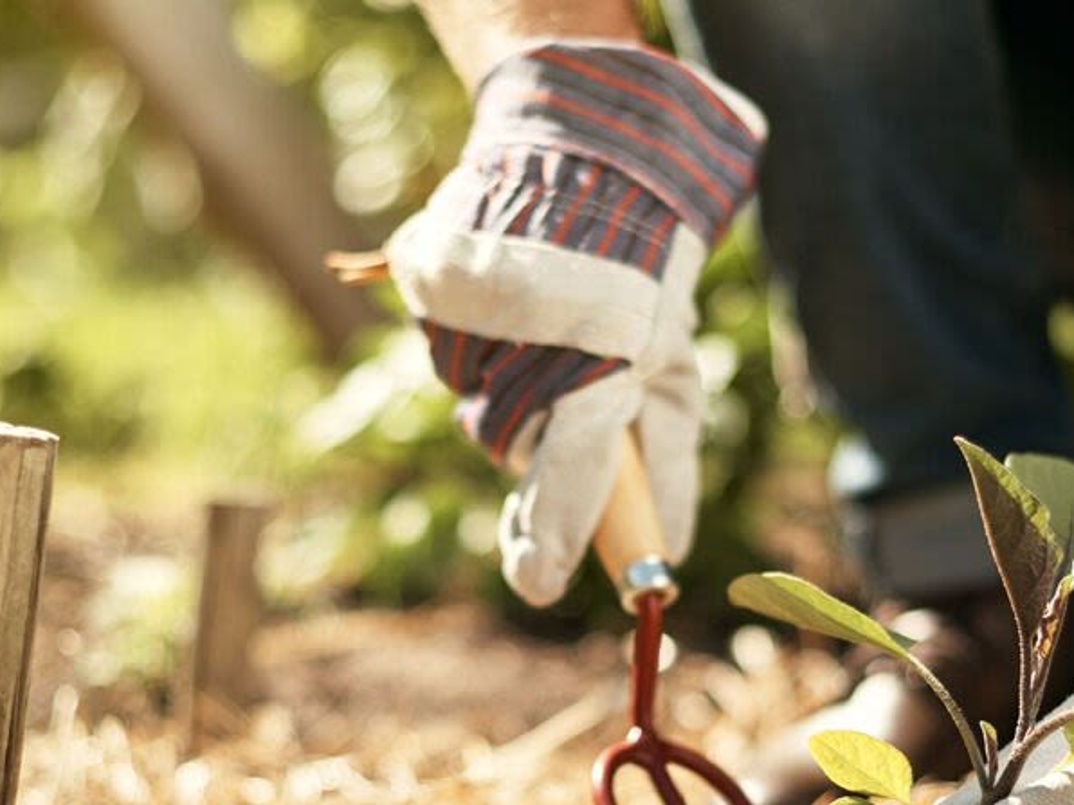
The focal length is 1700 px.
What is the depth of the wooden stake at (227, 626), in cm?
184.4
